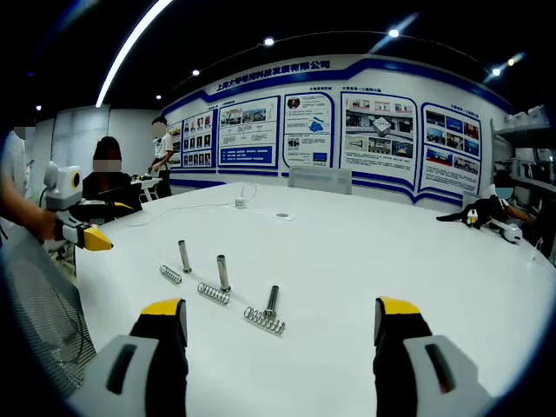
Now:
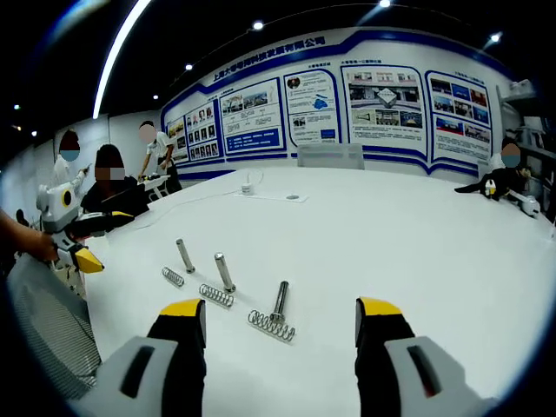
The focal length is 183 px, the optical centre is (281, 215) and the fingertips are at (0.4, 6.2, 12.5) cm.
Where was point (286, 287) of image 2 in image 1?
[276, 290]
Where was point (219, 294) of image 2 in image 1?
[216, 293]
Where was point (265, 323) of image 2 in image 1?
[259, 318]
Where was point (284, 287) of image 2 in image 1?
[275, 290]
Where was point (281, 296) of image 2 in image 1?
[272, 298]
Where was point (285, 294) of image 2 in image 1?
[276, 296]
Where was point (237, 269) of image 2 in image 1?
[232, 273]
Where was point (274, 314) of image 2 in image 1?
[267, 310]
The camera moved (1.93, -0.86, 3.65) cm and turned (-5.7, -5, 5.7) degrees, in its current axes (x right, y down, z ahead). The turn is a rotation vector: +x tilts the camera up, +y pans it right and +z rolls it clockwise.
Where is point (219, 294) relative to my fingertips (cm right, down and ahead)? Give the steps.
In image 1: (216, 293)
Lens distortion: large, but it has little effect on this depth
Corrected for the turn = (216, 293) rotated by (5.7, 5, -5.7) degrees = (242, 276)
Disparity in x = 242 - 219 = 23 px
Pixels from centre = 242 - 281 = -39 px
Depth = (focal length * move right - pixels from centre * move ahead) / disparity = (183 * 1.93 - (-39) * 3.65) / 23 = (353.19 - (-142.35)) / 23 = 495.54 / 23 = 21.5 cm
Right of the camera: about -8.1 cm
Down from the camera: about 10.5 cm
From the fingertips = (right, down, depth) - fingertips = (-8.1, 10.5, 21.5) - (0.4, 6.2, 12.5) = (-8.5, 4.3, 9.0) cm
If I closed now, would that point be between the fingertips? no
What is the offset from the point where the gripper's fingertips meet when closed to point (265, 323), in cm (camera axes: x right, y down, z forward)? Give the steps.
In image 1: (259, 318)
Lens distortion: large, but it has little effect on this depth
Corrected for the turn = (259, 318) rotated by (5.7, 5, -5.7) degrees = (285, 296)
Disparity in y = 296 - 323 = -27 px
Pixels from centre = 296 - 215 = 81 px
Depth = (focal length * move down - pixels from centre * move ahead) / disparity = (183 * (-0.86) - 81 * 3.65) / (-27) = (-157.38 - 295.65) / (-27) = -453.03 / (-27) = 16.8 cm
Right of the camera: about -1.7 cm
Down from the camera: about 11.4 cm
From the fingertips = (right, down, depth) - fingertips = (-1.7, 11.4, 16.8) - (0.4, 6.2, 12.5) = (-2.1, 5.2, 4.3) cm
If I closed now, would that point be between the fingertips? no
